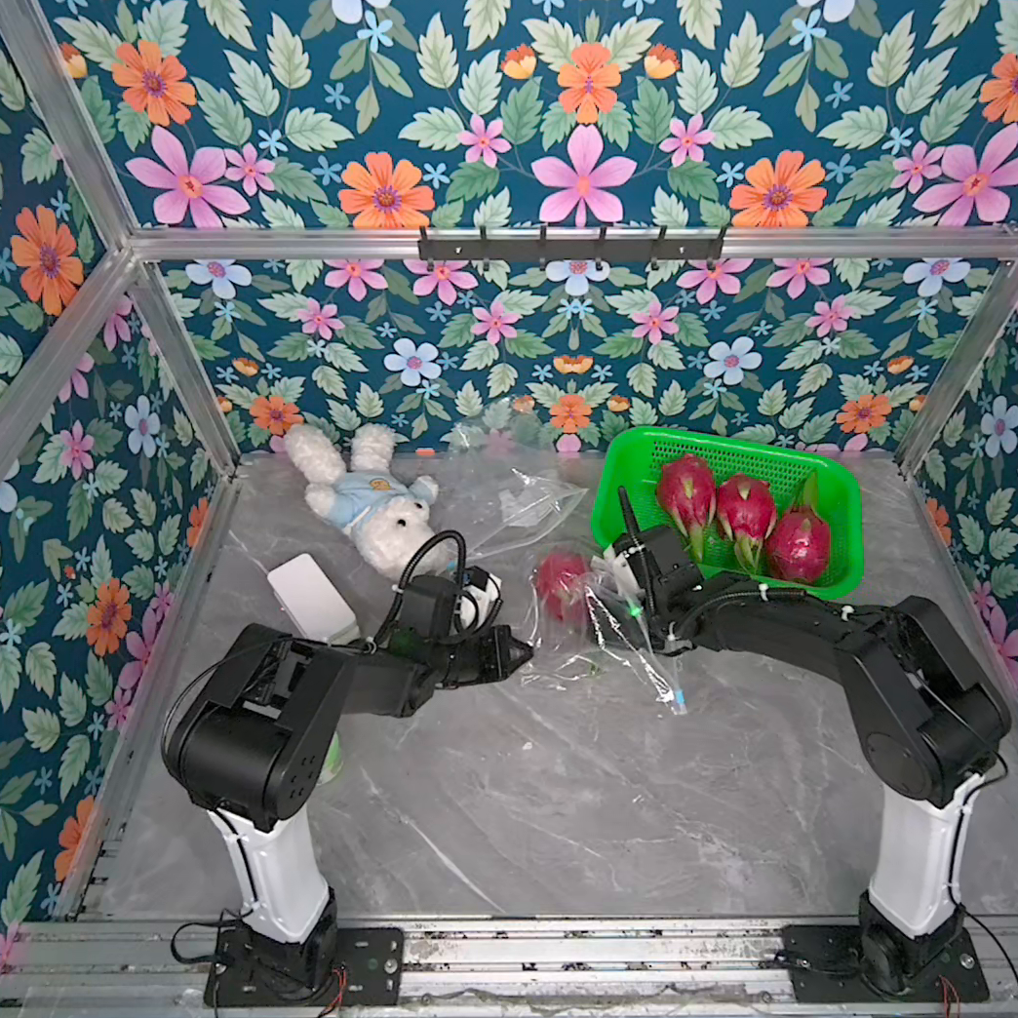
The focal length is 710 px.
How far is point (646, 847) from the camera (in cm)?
83.0
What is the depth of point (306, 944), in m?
0.641
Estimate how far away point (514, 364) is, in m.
1.118
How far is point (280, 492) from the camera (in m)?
1.183
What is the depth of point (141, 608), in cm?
102.8
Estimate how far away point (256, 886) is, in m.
0.581
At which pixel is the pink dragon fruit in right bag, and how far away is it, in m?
(747, 505), 1.039 m
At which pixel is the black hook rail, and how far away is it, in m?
(483, 248), 0.927 m
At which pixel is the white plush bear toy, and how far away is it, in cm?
(361, 491), 105.4 cm
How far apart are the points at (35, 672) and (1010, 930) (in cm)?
112.4
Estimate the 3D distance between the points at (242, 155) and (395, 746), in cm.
75.5
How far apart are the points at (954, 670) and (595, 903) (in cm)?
47.9
